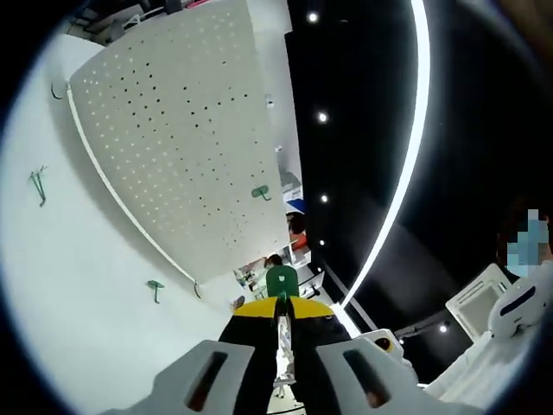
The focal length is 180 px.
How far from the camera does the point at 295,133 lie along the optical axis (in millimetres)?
3109

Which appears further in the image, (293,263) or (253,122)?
(293,263)

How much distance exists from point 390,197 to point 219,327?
2529mm

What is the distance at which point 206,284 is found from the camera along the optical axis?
2.186 feet

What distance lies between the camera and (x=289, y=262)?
4.943m

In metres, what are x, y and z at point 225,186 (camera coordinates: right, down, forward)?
(-0.123, -0.057, 0.395)

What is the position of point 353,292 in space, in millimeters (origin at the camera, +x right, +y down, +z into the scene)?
(1713, 1891, 3742)

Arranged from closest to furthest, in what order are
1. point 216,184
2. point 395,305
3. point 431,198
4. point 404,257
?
point 216,184 → point 431,198 → point 404,257 → point 395,305

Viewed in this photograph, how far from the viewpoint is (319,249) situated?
16.256ft

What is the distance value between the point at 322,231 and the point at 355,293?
1.844m

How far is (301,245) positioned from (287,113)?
364.4 centimetres

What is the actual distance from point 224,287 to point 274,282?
2.976 ft

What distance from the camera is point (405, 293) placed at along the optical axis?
2517mm

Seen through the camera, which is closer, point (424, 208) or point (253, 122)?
point (253, 122)

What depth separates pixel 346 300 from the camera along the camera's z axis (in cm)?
434.3

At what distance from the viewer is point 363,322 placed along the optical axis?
14.115ft

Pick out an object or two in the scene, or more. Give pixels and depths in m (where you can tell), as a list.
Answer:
- white table (60, 285)
- white pegboard mounting plate (173, 139): 0.277 m
- dark hook (54, 92)

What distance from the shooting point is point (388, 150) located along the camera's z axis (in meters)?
1.928
